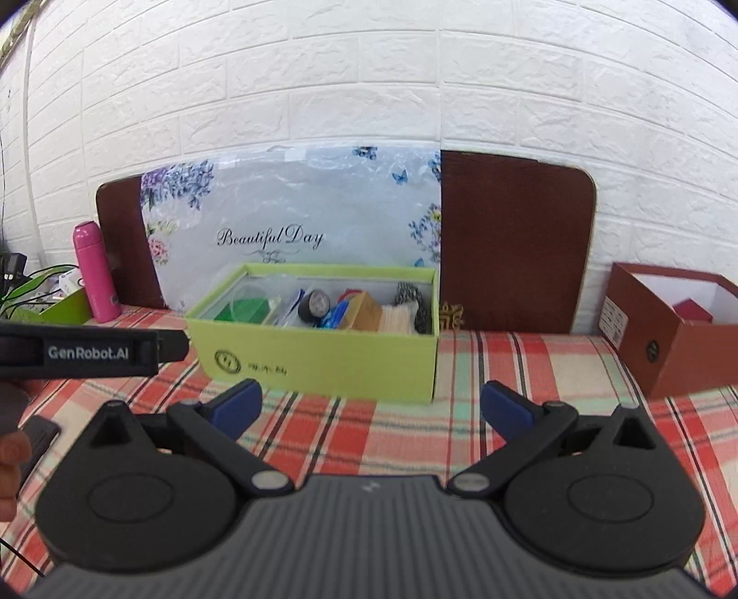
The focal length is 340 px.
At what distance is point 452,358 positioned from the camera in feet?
1.349

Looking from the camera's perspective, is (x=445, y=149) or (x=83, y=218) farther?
(x=83, y=218)

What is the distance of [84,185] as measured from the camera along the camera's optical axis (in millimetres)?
512

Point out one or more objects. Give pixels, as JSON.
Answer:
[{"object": "reddish-brown open box", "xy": [669, 332]}]

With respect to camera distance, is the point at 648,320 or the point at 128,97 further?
the point at 128,97

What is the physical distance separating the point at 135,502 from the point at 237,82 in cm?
51.9

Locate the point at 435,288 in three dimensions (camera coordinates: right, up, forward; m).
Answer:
(0.075, 0.011, 0.390)

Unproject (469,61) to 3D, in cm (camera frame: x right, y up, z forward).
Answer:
(12.5, 29.7, 34.4)

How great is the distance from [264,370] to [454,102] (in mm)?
395

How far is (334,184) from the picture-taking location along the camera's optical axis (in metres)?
0.421

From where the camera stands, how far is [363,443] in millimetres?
306

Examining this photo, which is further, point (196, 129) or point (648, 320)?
point (196, 129)

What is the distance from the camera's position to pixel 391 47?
35.2cm

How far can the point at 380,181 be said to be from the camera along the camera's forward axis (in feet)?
1.346

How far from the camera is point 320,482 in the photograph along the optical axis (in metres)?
0.056

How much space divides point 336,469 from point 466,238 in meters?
0.312

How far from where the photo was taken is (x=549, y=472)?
0.054 metres

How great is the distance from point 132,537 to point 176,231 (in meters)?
0.550
